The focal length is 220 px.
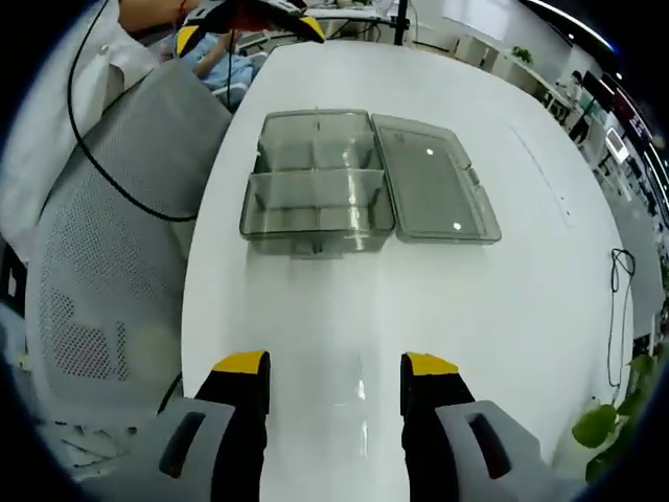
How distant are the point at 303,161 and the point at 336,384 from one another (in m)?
0.23

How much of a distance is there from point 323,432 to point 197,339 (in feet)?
0.45

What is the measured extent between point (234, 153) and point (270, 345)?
0.23m

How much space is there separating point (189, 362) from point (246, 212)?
5.72 inches

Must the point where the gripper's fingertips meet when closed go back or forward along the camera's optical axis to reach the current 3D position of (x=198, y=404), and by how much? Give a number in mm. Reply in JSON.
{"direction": "back", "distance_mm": 73}

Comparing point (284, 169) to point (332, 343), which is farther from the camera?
point (284, 169)

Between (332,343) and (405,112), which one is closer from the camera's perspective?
(332,343)

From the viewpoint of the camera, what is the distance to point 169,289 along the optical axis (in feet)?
0.57

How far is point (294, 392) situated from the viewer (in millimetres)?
150

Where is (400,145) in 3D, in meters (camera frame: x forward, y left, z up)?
(0.214, -0.072, 0.121)

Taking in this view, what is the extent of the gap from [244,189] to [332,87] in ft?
0.87

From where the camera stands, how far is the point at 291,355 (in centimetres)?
16.2

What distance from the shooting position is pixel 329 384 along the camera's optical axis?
0.505ft

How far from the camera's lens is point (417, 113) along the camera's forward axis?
28.8cm

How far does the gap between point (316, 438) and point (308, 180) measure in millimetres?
215

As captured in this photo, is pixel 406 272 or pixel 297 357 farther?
pixel 406 272

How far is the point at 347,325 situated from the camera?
0.17 m

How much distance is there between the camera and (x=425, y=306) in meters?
0.18

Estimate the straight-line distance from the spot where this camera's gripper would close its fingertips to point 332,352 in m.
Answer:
0.04

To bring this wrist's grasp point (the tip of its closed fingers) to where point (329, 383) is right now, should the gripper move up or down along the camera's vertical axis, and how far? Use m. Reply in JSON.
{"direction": "down", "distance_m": 0.039}

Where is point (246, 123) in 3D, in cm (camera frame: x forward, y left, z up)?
(26.8, 13.3, 19.7)

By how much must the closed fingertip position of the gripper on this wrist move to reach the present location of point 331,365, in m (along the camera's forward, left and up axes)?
(0.034, 0.007, -0.025)

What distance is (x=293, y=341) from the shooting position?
16.6cm

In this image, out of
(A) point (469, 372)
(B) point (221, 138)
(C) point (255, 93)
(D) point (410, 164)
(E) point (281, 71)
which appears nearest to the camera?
(A) point (469, 372)

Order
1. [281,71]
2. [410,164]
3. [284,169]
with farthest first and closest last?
[281,71] → [284,169] → [410,164]

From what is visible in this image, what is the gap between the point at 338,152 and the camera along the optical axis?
9.45 inches

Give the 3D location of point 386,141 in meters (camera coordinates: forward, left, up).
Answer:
(0.214, -0.055, 0.125)
